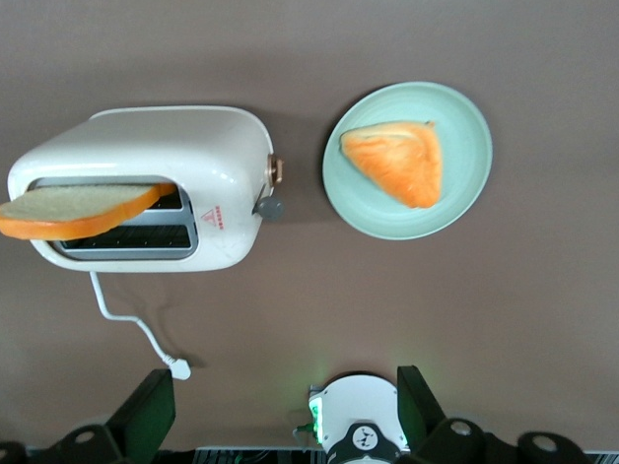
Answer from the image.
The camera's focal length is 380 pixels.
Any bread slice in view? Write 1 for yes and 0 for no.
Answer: 1
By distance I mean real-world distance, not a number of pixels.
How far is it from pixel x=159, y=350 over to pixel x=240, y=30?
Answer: Straight line: 0.511 metres.
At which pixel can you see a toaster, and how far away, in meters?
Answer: x=180, y=144, 0.332 metres
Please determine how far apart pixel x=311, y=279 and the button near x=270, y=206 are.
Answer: I get 0.246 metres.
